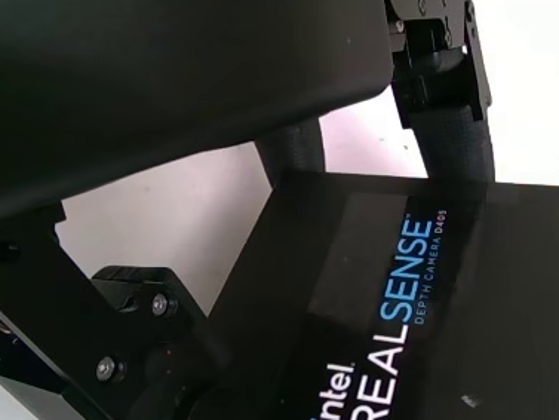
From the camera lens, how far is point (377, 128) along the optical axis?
0.991 feet

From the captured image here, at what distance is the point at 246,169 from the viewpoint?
0.275 metres

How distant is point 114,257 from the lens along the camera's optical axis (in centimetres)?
24.5

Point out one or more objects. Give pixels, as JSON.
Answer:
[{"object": "box", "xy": [438, 368]}]

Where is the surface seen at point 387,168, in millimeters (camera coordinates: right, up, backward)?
(55, 21, -288)

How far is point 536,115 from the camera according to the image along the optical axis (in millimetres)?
319

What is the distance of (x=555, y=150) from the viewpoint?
0.304 m

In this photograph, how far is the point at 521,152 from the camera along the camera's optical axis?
0.302 meters

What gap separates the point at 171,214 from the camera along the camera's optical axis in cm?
25.9

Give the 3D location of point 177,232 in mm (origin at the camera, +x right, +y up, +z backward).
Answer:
(-43, -10, -254)

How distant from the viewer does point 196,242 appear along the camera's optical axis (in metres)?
0.251
